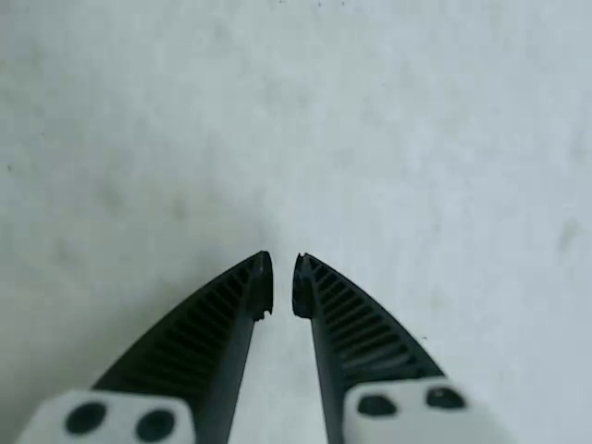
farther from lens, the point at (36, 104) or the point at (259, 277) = the point at (36, 104)
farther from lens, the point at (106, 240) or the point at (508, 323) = the point at (508, 323)
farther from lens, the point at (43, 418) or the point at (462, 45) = the point at (462, 45)
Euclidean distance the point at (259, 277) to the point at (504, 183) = 12.2 cm
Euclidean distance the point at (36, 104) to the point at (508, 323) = 20.2 cm
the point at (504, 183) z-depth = 18.0 cm
